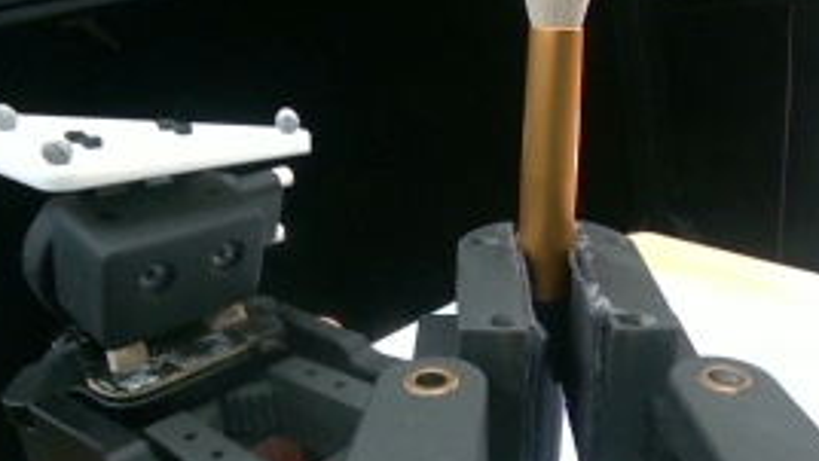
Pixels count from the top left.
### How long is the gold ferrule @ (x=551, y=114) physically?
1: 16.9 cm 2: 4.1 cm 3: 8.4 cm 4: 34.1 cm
2

